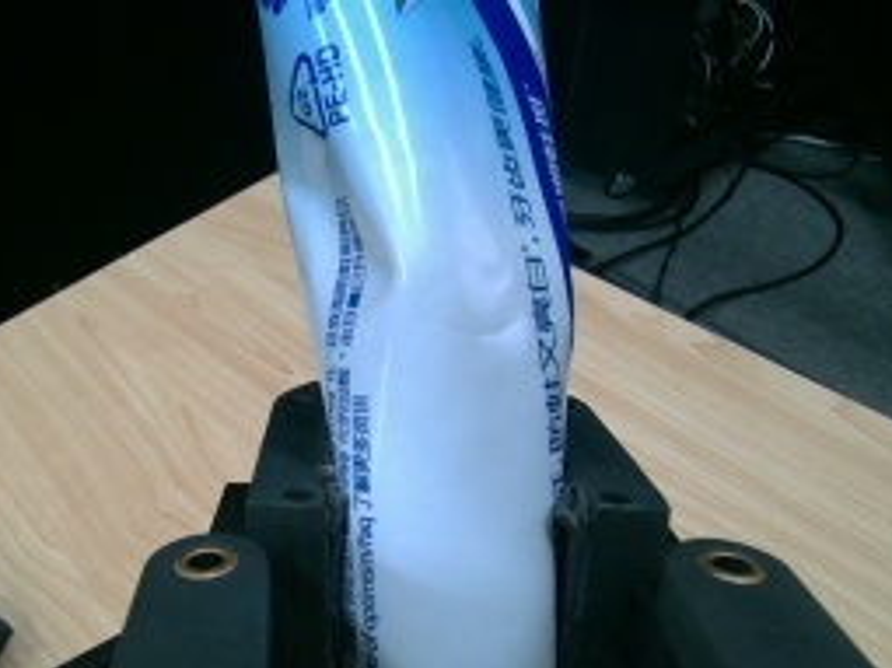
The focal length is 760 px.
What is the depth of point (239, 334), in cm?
44.2
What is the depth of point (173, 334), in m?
0.449
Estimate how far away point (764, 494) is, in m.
0.340
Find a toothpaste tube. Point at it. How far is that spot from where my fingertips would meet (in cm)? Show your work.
Where the fingertips would meet: at (422, 463), depth ≈ 11.2 cm
Toothpaste tube: at (407, 78), depth ≈ 7.9 cm
Forward = object depth − fingertip depth = 7.9 − 11.2 = -3.3 cm
Right of the fingertips ≈ -0.4 cm
Down from the fingertips ≈ -4.2 cm
Distance = √(forward² + right² + down²) = √((-3.3)² + (-0.4)² + (-4.2)²) = 5.4 cm
